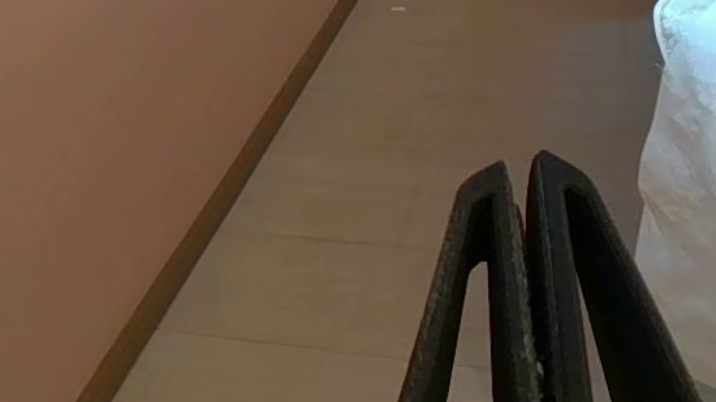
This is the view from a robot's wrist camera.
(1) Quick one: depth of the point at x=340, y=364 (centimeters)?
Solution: Maybe 99.7 cm.
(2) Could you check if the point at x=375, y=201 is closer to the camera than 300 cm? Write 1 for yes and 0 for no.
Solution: 1
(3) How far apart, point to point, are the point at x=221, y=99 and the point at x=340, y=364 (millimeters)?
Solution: Roughly 456 mm in a straight line.
